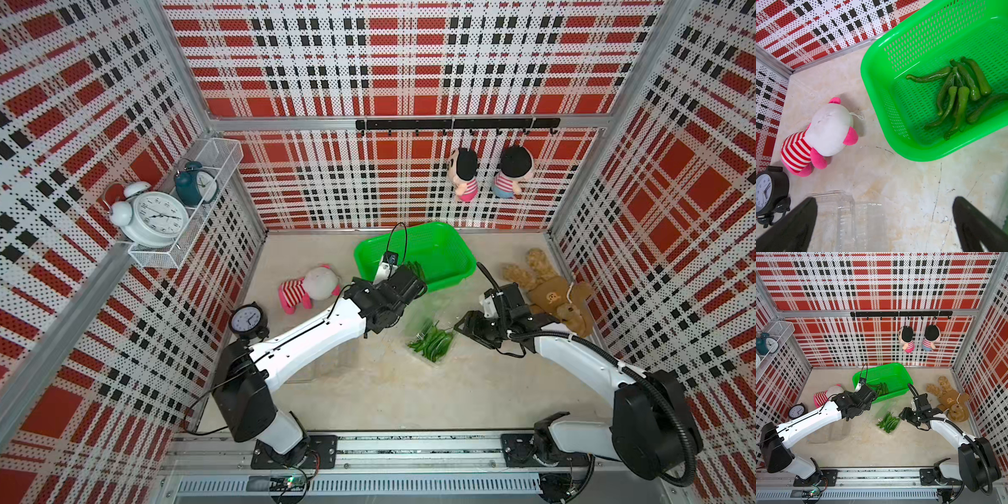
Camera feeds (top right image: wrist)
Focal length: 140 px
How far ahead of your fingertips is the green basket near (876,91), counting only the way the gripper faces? 0.216 meters
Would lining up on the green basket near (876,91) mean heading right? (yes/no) no
